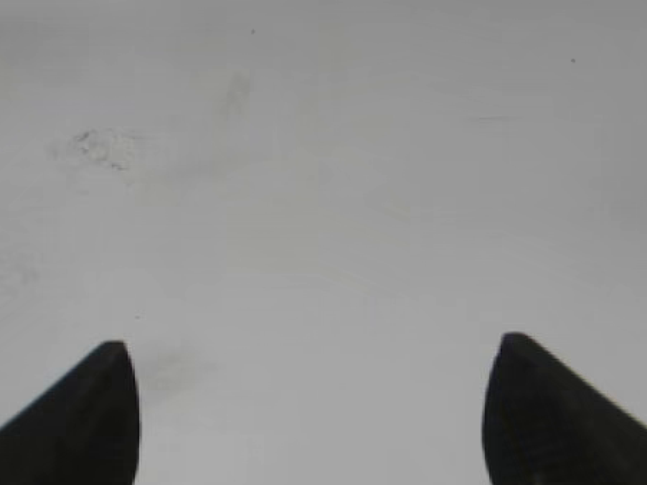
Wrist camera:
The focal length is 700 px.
**Question:** Tell me the distance between the bare table located at <405, 162> and the surface at <333, 356>. No need to be exact. Tell me briefly.
**Answer:** It comes to 145 millimeters.

**Question:** Camera distance of the surface at <30, 253>? No need to be exact. Tell me briefly.
**Answer:** Approximately 413 millimeters.

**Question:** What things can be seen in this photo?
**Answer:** A pale grey, scuffed surface and two dark gripper fingers are in view.

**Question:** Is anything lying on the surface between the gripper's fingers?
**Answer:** No, the surface between the two fingers is empty apart from faint marks.

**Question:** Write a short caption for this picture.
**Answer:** Gripper over an empty, marked pale surface

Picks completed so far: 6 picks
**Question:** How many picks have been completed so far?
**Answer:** So far, 6 picks have been completed.

